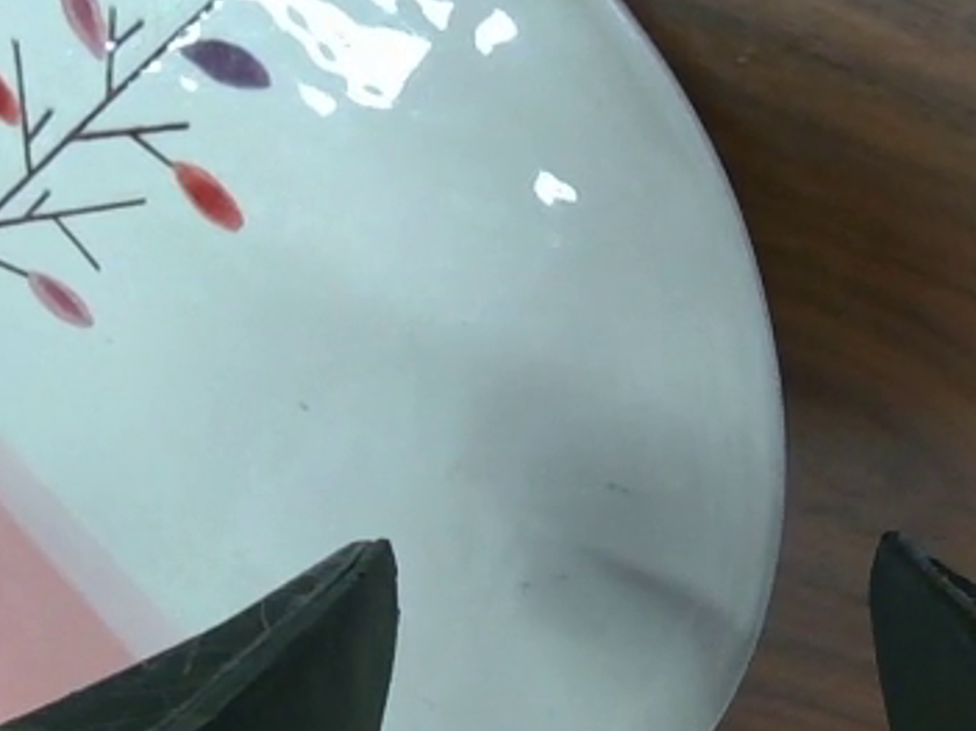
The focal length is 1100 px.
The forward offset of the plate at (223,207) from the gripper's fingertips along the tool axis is 5.2cm.
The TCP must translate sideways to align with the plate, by 6.2cm left.
